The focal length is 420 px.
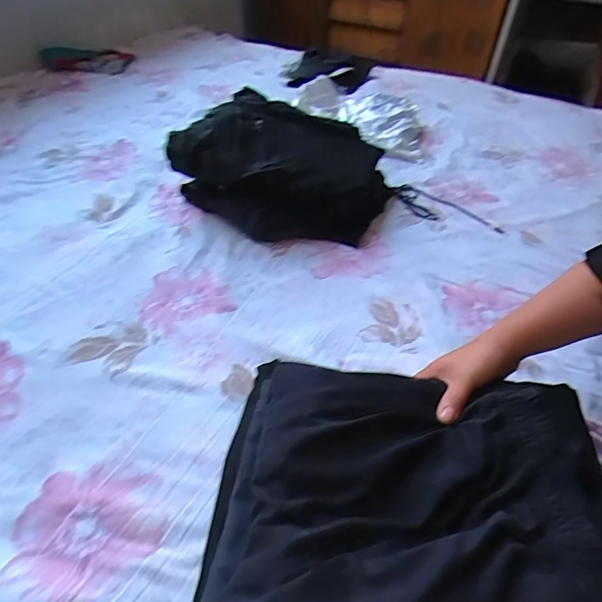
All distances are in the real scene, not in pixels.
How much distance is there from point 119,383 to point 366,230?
54.7 centimetres

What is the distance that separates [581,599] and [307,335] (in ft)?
1.39

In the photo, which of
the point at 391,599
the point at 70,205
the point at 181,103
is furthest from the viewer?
the point at 181,103

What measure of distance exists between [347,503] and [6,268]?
26.32 inches

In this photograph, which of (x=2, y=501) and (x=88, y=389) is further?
(x=88, y=389)

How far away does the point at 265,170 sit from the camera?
2.494 feet

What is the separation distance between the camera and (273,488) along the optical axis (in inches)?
15.22

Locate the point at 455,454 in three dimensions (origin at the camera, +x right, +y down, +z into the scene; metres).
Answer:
(0.145, 0.144, 0.396)

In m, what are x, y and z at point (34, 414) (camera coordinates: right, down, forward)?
(-0.344, 0.147, 0.544)

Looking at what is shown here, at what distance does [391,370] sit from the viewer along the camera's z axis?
1.987ft

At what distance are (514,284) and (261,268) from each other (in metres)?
0.45

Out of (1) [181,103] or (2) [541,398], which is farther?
(1) [181,103]

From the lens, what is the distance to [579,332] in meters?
0.42

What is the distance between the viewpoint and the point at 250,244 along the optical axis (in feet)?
2.63

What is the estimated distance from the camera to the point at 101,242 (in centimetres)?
77.6

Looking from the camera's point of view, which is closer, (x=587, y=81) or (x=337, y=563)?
(x=337, y=563)

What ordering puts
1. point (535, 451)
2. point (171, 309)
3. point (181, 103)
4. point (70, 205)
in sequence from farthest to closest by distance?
point (181, 103) > point (70, 205) > point (171, 309) > point (535, 451)

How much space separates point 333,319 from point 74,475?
40.6 cm

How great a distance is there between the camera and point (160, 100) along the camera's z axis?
1376 mm

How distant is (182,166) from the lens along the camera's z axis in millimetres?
773

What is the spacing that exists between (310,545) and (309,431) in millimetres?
94

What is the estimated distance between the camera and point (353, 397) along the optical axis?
1.393 feet

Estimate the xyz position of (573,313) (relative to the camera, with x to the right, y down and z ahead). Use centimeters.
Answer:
(27.4, 1.3, 42.2)
